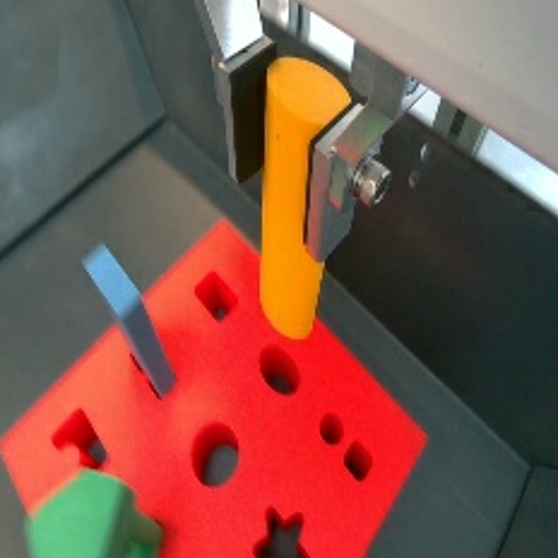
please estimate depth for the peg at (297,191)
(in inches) 5.6 inches
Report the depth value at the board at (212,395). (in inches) 11.6 inches
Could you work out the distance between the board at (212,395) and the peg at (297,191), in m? 0.190 metres
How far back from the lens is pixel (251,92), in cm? 13.8 centimetres
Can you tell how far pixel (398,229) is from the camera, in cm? 33.0 centimetres
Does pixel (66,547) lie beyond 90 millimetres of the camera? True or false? true
